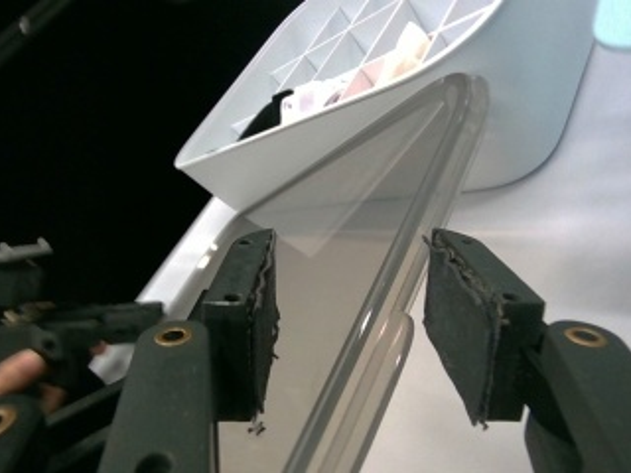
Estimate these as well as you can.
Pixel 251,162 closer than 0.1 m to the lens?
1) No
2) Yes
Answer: 1)
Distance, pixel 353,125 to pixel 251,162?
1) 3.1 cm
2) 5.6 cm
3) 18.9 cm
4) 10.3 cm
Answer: 4)
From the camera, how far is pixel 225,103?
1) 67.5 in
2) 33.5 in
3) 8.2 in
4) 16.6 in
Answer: 4)
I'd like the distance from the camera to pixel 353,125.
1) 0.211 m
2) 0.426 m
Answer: 1)
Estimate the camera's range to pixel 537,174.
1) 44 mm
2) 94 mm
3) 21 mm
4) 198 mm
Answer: 4)
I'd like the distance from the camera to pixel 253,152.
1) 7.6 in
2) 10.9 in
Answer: 2)
